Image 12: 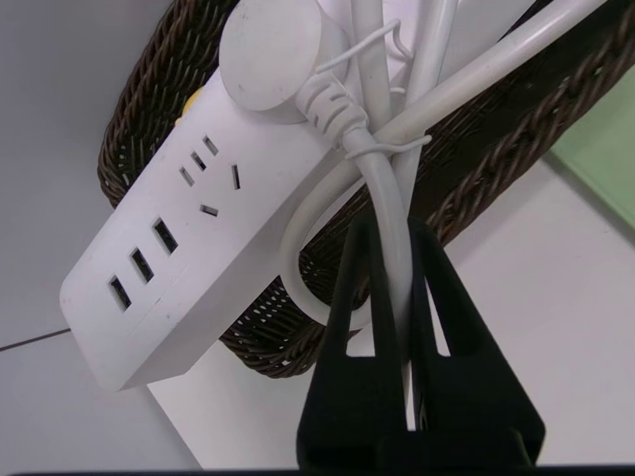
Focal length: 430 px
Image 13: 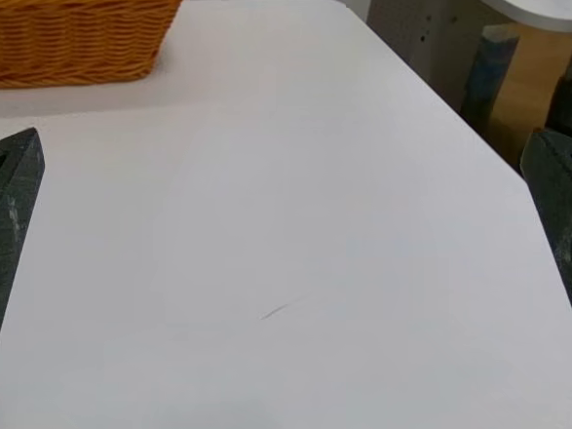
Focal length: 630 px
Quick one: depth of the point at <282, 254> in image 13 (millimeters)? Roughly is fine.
350 mm

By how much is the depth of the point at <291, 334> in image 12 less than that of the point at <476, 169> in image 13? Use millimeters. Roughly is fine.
187 mm

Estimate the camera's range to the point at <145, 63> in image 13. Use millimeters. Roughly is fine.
471 mm

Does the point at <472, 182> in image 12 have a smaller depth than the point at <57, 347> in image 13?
yes

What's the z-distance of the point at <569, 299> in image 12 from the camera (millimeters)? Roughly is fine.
249 mm

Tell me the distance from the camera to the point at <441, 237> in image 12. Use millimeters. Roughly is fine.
185 mm

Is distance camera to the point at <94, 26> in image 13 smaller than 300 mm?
no

